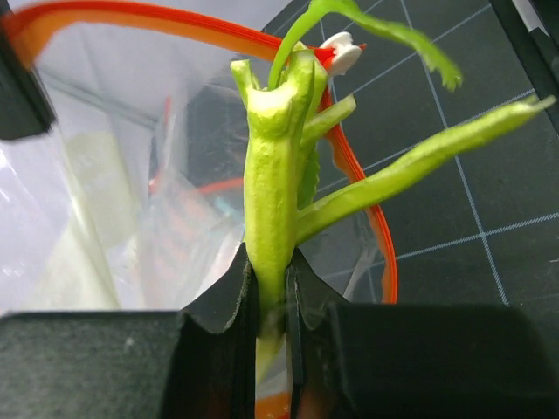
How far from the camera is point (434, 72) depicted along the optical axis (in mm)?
340

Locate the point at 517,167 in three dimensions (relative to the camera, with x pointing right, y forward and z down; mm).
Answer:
(188, 269, -35)

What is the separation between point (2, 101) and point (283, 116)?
76mm

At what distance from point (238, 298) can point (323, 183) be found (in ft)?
1.087

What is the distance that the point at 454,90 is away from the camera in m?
0.312

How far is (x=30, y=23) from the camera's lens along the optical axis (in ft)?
0.307

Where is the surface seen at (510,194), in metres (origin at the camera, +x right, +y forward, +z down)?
(0.182, 0.268, -0.014)

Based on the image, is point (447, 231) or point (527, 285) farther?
point (447, 231)

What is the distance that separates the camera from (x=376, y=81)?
39.0 cm

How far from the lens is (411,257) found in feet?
1.023

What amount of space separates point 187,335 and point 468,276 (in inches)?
11.36

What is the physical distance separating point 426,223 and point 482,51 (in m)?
0.167

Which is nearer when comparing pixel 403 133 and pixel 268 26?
pixel 403 133

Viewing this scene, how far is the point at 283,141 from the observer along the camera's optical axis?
0.314ft

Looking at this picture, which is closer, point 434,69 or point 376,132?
point 434,69

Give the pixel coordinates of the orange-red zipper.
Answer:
(175, 20)

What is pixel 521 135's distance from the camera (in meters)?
0.272

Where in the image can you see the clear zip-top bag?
(97,192)

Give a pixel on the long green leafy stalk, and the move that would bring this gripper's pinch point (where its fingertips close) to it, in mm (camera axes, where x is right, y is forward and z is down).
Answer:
[270,175], offset (0, -50, -28)

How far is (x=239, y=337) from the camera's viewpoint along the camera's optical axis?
67mm
